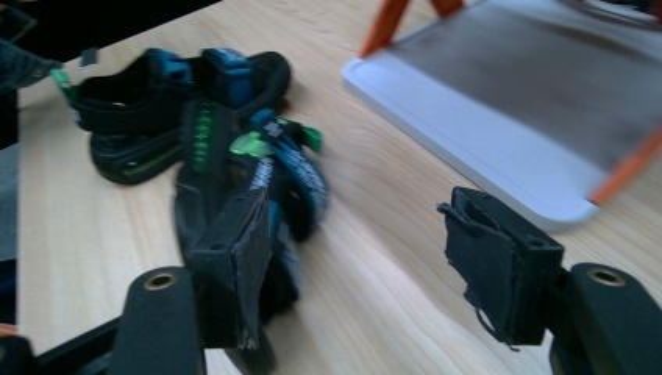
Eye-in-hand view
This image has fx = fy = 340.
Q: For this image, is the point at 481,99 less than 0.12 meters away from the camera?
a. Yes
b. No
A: b
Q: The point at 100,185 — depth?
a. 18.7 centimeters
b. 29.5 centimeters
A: b
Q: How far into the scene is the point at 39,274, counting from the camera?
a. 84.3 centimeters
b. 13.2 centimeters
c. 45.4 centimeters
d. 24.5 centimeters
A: d
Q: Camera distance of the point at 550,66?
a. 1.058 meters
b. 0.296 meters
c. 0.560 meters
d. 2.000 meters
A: b
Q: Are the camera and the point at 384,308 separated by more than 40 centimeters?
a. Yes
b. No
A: b
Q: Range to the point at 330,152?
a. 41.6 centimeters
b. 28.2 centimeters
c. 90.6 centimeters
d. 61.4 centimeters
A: b
